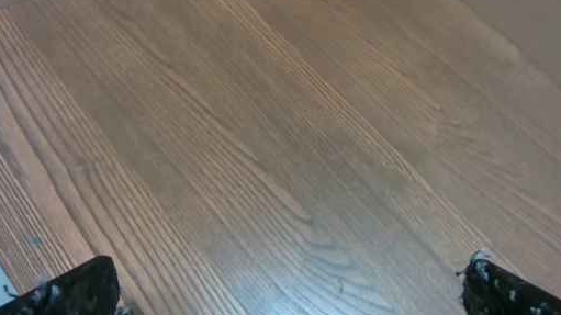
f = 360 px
Estimate the distance between the camera and the spot at (x=531, y=56).
a) 100.3 cm
b) 62.9 cm
b
From where this photo was taken, how far away is the spot at (x=509, y=90)?
a) 58.3 cm
b) 24.7 cm
c) 37.9 cm
d) 16.1 cm
a
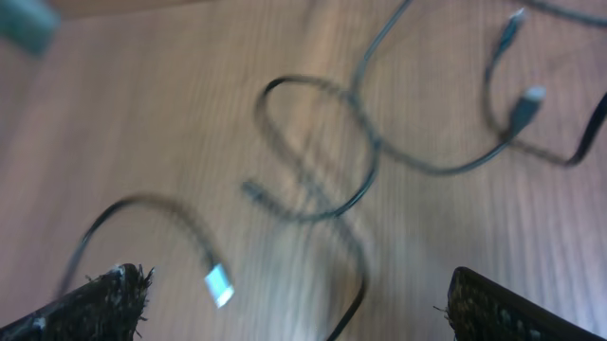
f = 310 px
Estimate the distance between the camera and the spot at (x=69, y=82).
a) 8.5 cm
b) 18.4 cm
c) 85.2 cm
d) 39.6 cm
d
From where this photo was taken, how far away is the spot at (x=426, y=275)?
a) 156.3 cm
b) 82.5 cm
c) 22.9 cm
d) 43.5 cm
c
